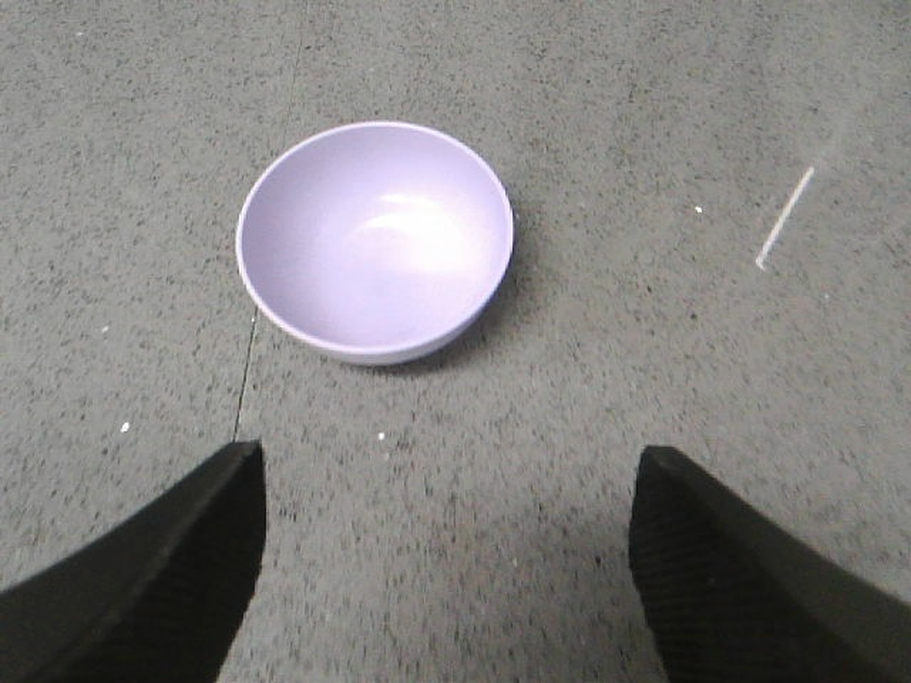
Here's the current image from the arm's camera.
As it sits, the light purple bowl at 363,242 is 6 cm tall.
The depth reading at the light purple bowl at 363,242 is 39 cm.
